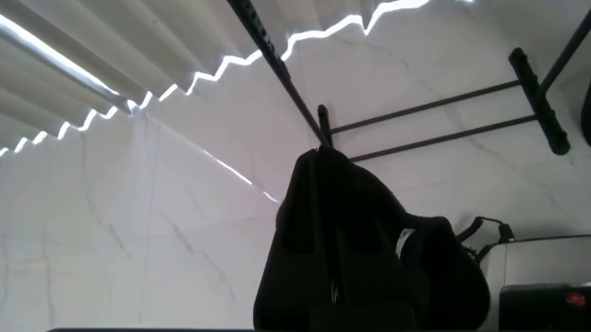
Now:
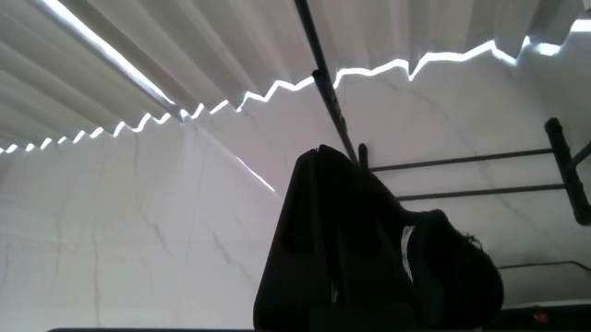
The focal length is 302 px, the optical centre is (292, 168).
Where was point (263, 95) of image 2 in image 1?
[213, 74]
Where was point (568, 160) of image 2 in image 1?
[536, 88]
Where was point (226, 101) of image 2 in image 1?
[175, 85]
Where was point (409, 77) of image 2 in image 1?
[365, 32]
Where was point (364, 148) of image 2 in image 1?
[323, 110]
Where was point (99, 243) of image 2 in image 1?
[51, 256]
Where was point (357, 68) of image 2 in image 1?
[310, 31]
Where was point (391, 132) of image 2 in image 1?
[351, 89]
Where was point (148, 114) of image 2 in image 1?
[93, 110]
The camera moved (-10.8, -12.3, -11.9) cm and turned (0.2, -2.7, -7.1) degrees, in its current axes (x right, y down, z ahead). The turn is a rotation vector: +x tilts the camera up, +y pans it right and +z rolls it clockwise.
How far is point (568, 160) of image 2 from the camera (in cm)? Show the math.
Same point in image 1: (536, 88)
Lens distortion: too large to triangulate
Estimated depth ≈ 104.9 cm
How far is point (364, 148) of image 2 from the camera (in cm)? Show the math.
Same point in image 1: (323, 110)
Lens distortion: small
With the camera's turn undone = (323, 110) rotated by (-0.2, 2.7, 7.1) degrees = (344, 116)
Parallax in y = 116 − 148 = -32 px
Pixels from centre = 116 − 168 = -52 px
Depth = (focal length × move down − pixels from centre × move ahead) / parallax = (302 × (-12.3) − (-52) × (-11.9)) / (-32) = (-3714.6 − 618.8) / (-32) = -4333.4 / (-32) = 135.4 cm
